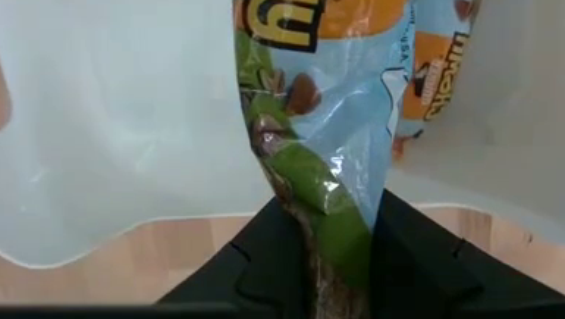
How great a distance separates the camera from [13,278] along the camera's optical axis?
0.26 metres

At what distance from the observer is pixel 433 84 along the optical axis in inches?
6.47

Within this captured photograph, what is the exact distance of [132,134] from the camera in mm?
192

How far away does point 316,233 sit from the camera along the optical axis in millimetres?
84

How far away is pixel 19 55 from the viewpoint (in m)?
0.16

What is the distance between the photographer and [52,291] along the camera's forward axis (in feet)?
0.86

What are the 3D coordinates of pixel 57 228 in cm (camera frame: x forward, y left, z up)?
(15.7, 7.2, -2.2)

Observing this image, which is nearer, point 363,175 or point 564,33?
point 363,175

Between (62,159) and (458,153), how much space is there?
138mm

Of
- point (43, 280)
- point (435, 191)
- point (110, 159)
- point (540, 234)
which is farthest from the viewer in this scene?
point (43, 280)

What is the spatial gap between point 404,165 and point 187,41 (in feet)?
0.32

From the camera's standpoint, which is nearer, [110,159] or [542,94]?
[542,94]

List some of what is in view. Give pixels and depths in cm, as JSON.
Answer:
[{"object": "green-tan bar", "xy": [327, 84], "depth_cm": 7.8}]

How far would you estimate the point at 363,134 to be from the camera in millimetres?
81

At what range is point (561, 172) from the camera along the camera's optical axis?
0.449 ft

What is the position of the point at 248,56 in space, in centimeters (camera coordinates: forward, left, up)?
(7.9, 0.6, 1.7)

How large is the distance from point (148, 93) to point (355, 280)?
136 millimetres
